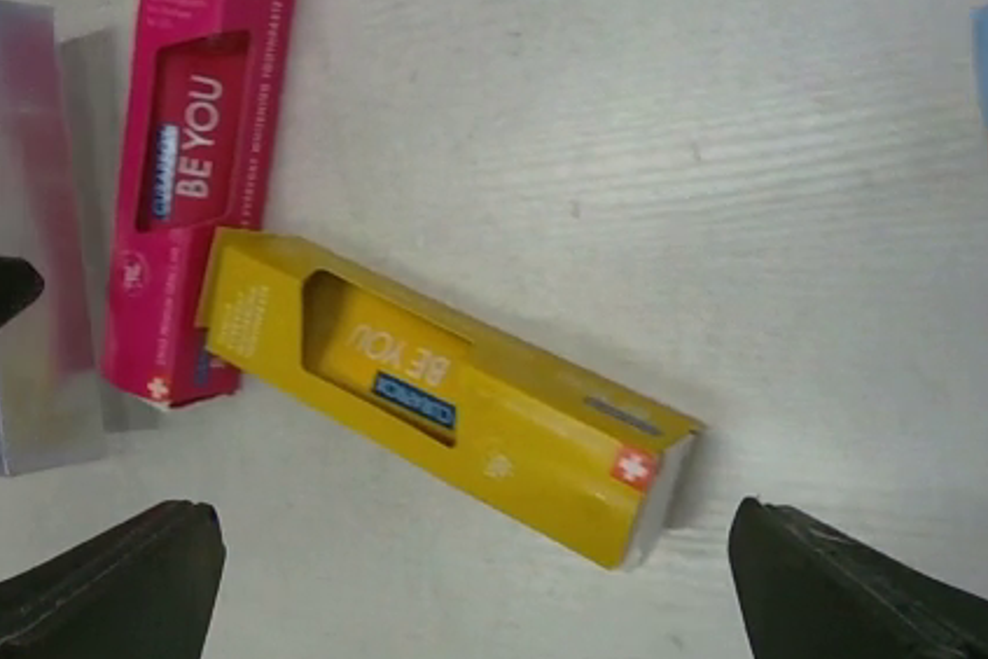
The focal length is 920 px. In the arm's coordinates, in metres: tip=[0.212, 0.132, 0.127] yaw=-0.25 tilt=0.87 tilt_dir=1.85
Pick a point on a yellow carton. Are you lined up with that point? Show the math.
Yellow carton: pixel (580, 456)
Where the gripper would land if lowered vertically: (700, 397)
Offset right in the picture ≈ -0.021 m
Offset up in the picture ≈ -0.012 m
Picture right, in the arm's axes = (cos(yaw), sin(yaw)) = (cos(-0.25), sin(-0.25)) = (0.969, -0.247)
Picture up, in the arm's axes = (-sin(yaw), cos(yaw)) = (0.247, 0.969)
Move = offset right × picture right + offset up × picture up = -0.021 × (0.969, -0.247) + (-0.012) × (0.247, 0.969) = (-0.023, -0.006) m
Target = tip + move = (0.212, 0.132) + (-0.023, -0.006) = (0.189, 0.126) m
Distance to move = √((-0.023)² + (-0.006)²) = 0.024 m
Lined up (within 0.02 m)? 0.024 ≥ 0.02, so no
